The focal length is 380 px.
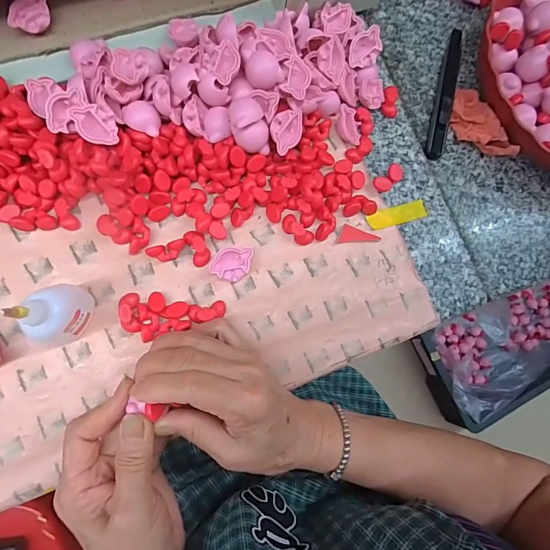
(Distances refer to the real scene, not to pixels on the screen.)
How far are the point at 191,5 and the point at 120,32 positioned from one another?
0.069m

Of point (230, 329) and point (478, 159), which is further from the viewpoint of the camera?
point (478, 159)

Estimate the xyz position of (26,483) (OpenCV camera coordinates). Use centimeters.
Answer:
(-18.7, 15.7, 28.2)

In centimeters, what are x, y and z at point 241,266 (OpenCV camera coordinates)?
(-2.8, -0.7, 31.1)

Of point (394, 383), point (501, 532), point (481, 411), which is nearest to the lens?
point (501, 532)

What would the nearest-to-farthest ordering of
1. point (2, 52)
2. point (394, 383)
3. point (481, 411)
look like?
point (2, 52) → point (481, 411) → point (394, 383)

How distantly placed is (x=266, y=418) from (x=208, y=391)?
43 millimetres

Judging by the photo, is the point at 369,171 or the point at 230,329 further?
the point at 369,171

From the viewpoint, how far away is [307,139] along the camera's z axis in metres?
0.342

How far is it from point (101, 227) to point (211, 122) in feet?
0.413

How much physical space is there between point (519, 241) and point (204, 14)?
37.6 centimetres

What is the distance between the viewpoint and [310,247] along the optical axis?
335 millimetres

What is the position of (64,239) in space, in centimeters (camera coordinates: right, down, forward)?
(-17.4, -3.0, 31.1)

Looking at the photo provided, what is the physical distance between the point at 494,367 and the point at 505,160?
0.936 meters

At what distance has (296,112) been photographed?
31.5cm

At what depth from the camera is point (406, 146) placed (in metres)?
0.372

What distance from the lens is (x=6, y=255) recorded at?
30.4cm

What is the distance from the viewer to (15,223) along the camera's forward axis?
0.300m

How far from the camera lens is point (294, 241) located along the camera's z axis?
13.16 inches

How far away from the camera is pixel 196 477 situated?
36.5cm

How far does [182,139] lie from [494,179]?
0.314 m

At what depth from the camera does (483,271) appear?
1.210 feet
